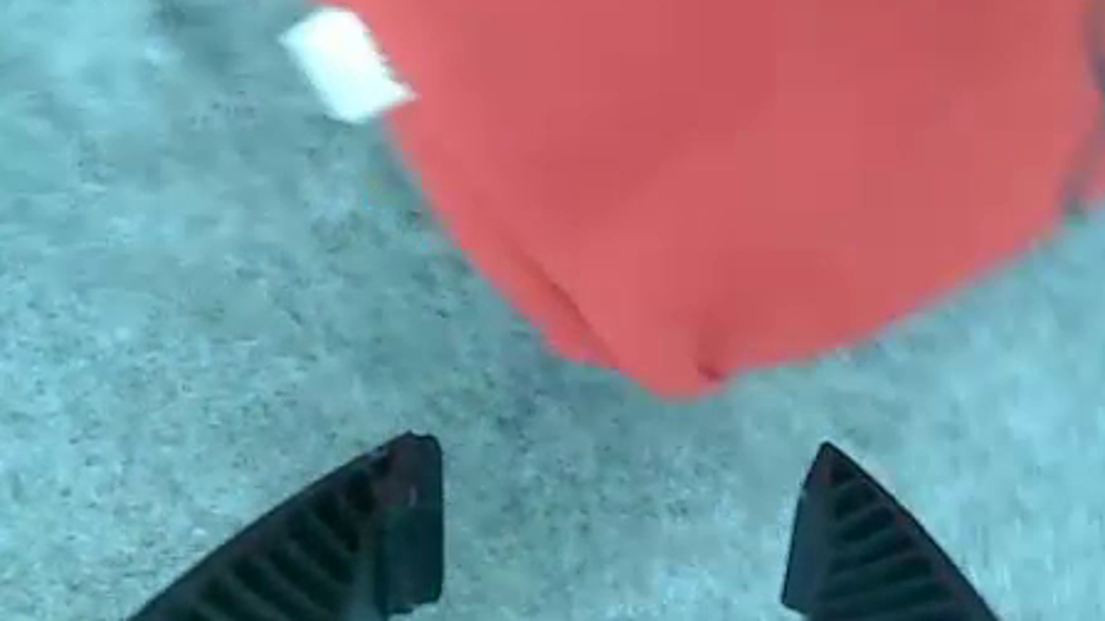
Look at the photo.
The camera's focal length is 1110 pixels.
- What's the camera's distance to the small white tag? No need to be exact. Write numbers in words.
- fifteen centimetres
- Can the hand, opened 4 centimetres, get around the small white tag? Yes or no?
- yes
